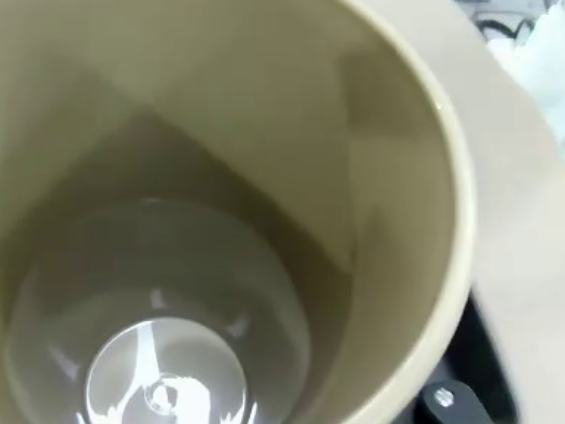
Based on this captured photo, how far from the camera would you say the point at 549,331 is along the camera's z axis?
30.4 centimetres

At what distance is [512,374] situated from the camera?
28.7 cm

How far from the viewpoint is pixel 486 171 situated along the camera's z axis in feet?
1.19

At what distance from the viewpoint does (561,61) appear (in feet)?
1.71

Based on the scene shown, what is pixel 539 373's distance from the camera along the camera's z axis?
0.947 ft

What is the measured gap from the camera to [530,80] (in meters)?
0.57

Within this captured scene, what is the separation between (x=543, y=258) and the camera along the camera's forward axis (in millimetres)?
331
